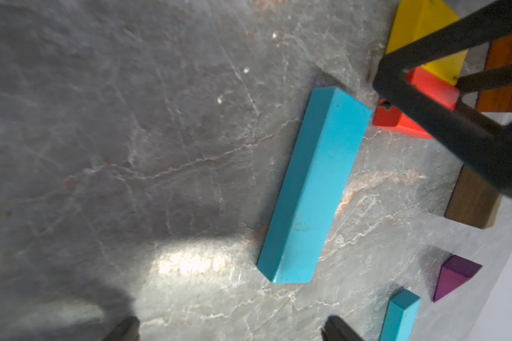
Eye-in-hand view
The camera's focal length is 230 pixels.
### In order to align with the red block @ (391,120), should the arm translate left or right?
right

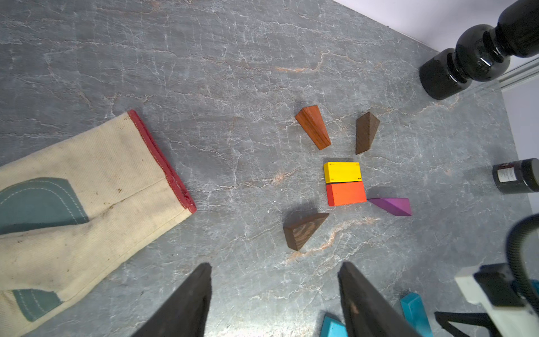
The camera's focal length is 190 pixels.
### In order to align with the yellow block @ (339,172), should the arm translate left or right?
right

